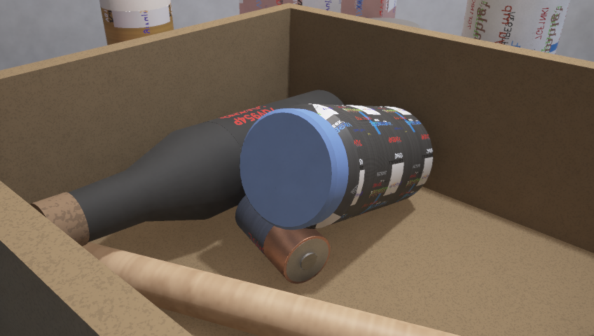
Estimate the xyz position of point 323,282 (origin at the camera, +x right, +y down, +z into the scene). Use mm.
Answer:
(16, 69, 295)

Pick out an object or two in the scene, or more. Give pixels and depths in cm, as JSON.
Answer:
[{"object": "jar", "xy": [332, 162], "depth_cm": 24.3}]

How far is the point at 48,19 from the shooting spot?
830 mm

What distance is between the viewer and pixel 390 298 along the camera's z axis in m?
0.284

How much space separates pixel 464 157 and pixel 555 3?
13.6cm

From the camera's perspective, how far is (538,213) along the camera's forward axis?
0.336m

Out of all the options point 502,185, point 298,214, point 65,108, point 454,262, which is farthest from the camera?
point 502,185

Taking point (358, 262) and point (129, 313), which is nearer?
point (129, 313)

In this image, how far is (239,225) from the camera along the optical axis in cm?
32.0

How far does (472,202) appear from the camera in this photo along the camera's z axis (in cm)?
36.6

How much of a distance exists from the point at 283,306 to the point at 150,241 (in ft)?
0.403

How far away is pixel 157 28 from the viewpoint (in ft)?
1.405

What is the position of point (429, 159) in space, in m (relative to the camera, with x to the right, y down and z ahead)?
(0.091, -0.006, 0.338)

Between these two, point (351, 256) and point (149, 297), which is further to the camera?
point (351, 256)

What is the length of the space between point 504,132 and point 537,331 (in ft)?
0.424

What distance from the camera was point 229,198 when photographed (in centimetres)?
30.6

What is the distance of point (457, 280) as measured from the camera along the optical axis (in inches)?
11.72

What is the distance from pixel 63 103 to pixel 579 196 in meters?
0.321
